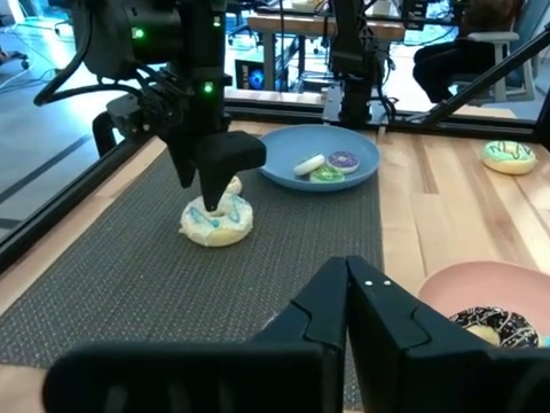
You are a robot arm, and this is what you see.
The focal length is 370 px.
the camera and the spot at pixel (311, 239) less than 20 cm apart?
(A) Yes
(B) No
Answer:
B
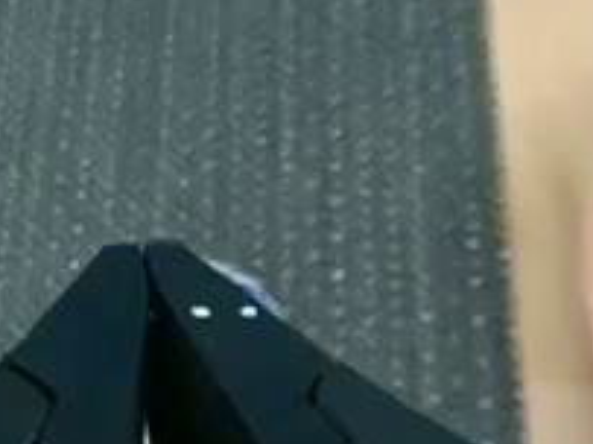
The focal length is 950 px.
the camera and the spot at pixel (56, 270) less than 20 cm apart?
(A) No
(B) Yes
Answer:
A
